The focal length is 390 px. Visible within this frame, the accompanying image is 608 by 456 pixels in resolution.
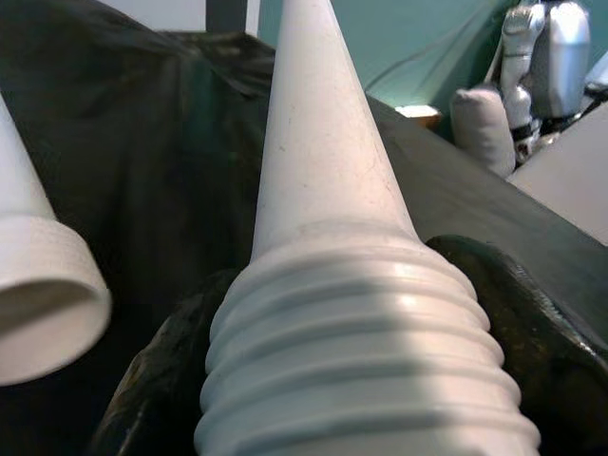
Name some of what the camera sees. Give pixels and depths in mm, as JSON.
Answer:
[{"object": "white leg", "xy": [323, 190], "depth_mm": 76}]

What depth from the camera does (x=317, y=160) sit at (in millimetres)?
84

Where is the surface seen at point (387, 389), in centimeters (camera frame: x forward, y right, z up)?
(5.0, 1.1, -2.2)

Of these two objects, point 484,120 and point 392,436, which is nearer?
point 392,436

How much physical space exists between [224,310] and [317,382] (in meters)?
0.021

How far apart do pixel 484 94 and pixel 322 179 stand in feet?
3.229

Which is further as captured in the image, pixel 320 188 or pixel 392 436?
pixel 320 188

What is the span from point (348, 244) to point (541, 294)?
3.4 cm

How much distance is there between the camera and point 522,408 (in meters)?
0.062

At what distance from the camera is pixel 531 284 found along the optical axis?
0.066 metres

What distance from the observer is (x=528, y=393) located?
61 millimetres

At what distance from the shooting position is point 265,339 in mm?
54

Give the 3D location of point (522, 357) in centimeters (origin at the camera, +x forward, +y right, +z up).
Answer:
(6.2, 3.5, -2.2)

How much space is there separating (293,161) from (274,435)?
2.17 inches

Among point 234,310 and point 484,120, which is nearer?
point 234,310

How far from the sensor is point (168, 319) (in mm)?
70

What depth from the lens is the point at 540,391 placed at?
0.060m

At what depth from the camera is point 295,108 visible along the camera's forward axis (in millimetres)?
102
